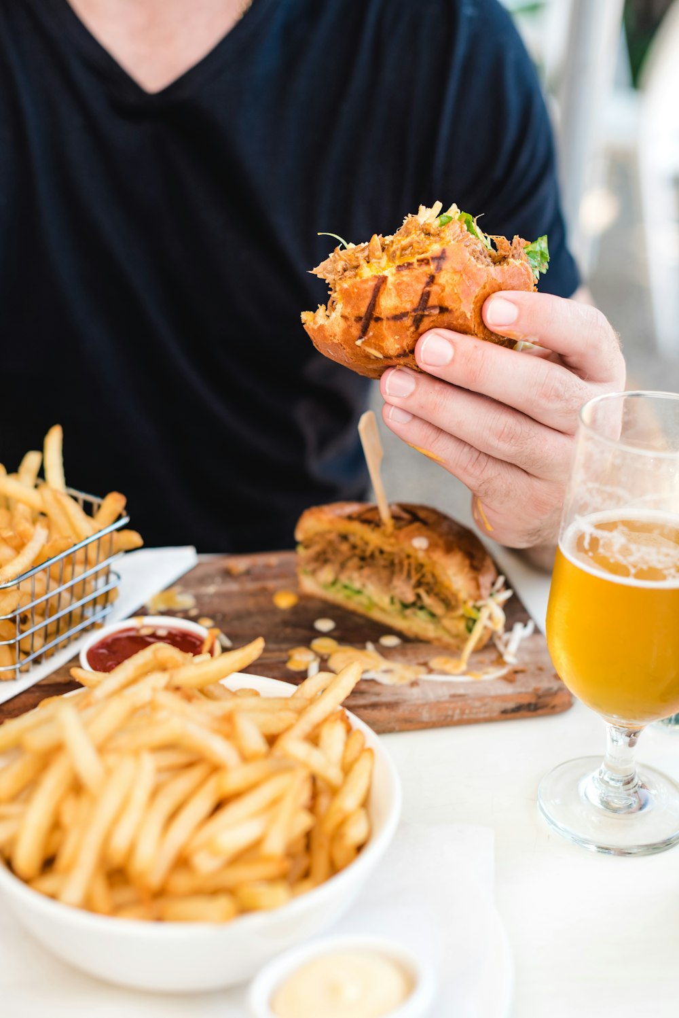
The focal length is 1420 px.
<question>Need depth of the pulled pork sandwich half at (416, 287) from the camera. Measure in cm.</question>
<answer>59.2</answer>
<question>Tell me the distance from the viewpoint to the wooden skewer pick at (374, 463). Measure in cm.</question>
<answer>71.6</answer>
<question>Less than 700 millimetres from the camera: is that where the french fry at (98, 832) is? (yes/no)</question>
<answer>yes</answer>
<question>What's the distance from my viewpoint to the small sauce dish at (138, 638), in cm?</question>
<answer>65.6</answer>
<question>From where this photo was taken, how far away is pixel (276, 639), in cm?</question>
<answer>71.1</answer>
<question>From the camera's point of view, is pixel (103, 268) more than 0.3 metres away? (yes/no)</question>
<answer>yes</answer>
